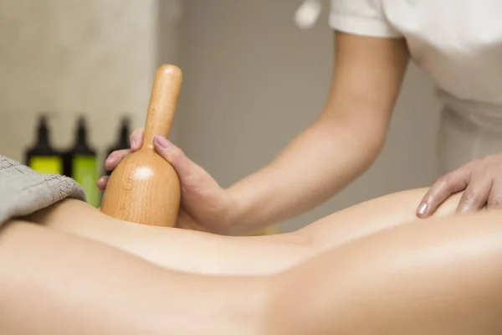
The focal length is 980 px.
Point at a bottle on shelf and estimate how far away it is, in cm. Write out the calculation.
Position in the image: (84, 163)
Endpoints: (79, 117), (90, 204)
Apparent span = √((90 − 79)² + (204 − 117)²) = 88 px
Real span ≈ 18.7 cm
Distance = focal length × real span / apparent span = 980 × 18.7 / 88 = 208.2 cm
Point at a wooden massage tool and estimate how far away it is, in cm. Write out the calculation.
Position in the image: (145, 167)
Endpoints: (135, 222), (171, 66)
Apparent span = √((171 − 135)² + (222 − 66)²) = 160 px
Real span ≈ 19.2 cm
Distance = focal length × real span / apparent span = 980 × 19.2 / 160 = 117.6 cm
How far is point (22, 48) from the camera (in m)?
2.173
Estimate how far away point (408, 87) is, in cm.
239.2
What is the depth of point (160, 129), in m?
1.235
